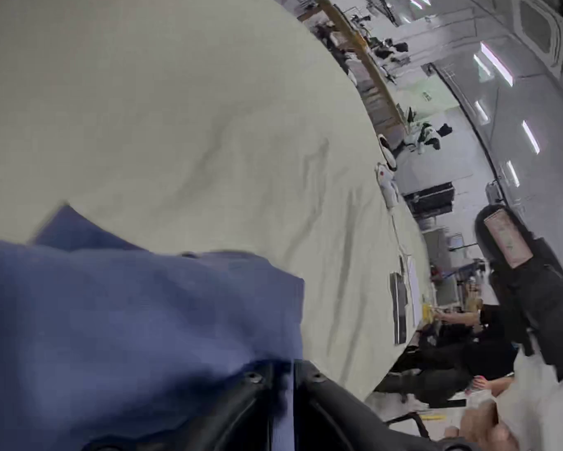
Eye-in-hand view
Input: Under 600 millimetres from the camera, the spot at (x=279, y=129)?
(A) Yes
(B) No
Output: A
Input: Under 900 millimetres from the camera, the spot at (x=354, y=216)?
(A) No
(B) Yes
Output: B
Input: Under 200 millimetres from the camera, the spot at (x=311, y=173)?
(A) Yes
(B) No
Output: B
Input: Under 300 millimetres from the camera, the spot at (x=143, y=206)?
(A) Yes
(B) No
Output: A
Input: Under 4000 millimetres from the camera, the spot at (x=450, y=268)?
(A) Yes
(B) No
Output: A
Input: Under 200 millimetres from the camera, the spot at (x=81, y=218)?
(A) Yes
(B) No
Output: A
